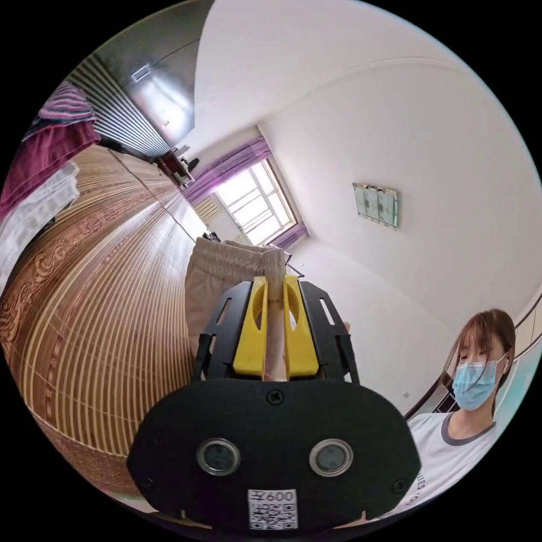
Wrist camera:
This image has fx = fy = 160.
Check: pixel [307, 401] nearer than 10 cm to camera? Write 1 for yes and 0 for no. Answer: 1
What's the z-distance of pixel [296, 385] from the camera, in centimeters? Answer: 5.2 cm
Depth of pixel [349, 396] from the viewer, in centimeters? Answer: 4.5 cm
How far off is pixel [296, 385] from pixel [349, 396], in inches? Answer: 0.8 in
